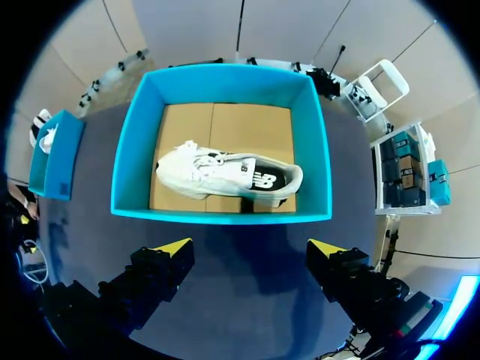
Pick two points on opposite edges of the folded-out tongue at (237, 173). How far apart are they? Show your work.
Physical size ≈ 6.3 cm
Endpoints: (215, 173), (253, 173)
Size in pixels = 253 - 215 = 38 px
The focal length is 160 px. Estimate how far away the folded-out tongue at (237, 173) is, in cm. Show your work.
Distance = focal length × physical size / size in pixels = 160 × 6.3 / 38 = 26.5 cm
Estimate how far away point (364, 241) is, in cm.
38.6
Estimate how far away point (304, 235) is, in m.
0.364
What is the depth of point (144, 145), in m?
0.287
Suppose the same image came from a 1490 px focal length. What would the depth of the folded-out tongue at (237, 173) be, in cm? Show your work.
Distance = focal length × physical size / size in pixels = 1490 × 6.3 / 38 = 247.0 cm
